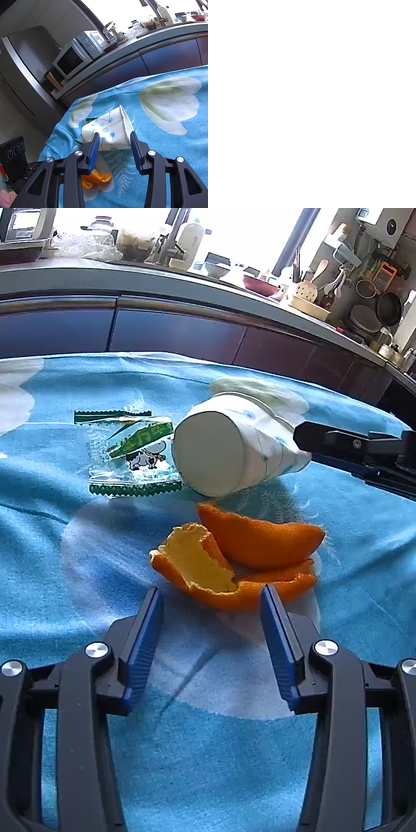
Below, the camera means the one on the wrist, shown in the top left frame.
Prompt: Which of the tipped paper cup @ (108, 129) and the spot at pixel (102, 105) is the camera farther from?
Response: spot at pixel (102, 105)

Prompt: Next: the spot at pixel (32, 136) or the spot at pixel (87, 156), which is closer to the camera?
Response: spot at pixel (87, 156)

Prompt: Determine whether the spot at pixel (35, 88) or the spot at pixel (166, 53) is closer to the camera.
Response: spot at pixel (166, 53)

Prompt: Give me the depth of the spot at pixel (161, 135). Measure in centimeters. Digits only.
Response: 11.9

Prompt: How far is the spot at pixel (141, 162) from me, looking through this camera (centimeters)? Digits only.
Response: 6.3

